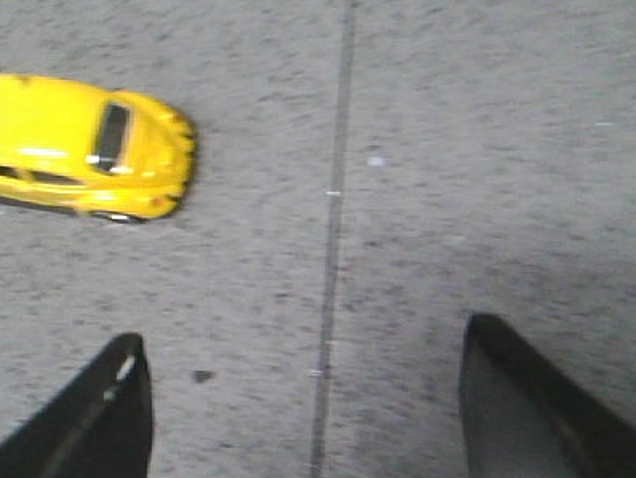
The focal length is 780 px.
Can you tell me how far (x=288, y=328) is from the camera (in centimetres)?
27.9

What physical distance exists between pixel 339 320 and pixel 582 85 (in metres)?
0.13

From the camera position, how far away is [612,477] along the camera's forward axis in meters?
0.08

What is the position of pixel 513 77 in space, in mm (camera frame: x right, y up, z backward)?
(75, 61, -298)

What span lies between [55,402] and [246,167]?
209 millimetres

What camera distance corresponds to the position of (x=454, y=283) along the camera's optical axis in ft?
0.91

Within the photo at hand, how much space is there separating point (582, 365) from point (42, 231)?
0.20 m

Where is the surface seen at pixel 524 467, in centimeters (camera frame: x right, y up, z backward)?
(2.3, -2.5, -9.2)

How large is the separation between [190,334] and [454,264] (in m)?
0.10

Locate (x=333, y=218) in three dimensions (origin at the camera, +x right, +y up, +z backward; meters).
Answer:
(0.006, 0.008, -0.288)

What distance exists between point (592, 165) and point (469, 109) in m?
0.05

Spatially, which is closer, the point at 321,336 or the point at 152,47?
the point at 321,336

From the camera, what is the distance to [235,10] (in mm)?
317

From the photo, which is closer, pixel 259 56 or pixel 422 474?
pixel 422 474

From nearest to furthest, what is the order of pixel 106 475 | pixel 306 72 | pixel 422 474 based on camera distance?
pixel 106 475
pixel 422 474
pixel 306 72

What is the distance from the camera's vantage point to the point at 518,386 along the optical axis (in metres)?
0.09

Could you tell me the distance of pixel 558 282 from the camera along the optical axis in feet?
0.90

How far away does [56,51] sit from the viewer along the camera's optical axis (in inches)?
12.56

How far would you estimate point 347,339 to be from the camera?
0.905ft

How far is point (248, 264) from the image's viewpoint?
28.7 centimetres

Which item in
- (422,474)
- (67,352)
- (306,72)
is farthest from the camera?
(306,72)

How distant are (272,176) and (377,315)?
65 mm
